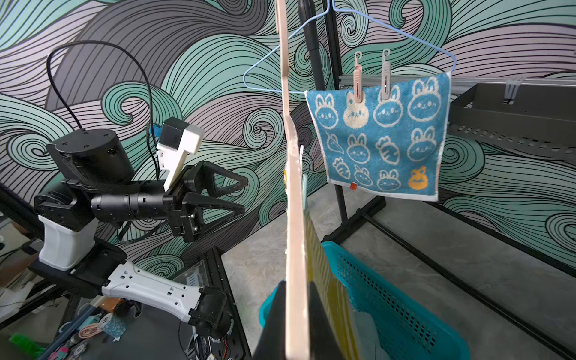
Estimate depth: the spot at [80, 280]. approx. 40.1 centimetres
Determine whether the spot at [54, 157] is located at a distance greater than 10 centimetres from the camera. yes
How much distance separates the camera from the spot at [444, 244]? approx. 59.9 centimetres
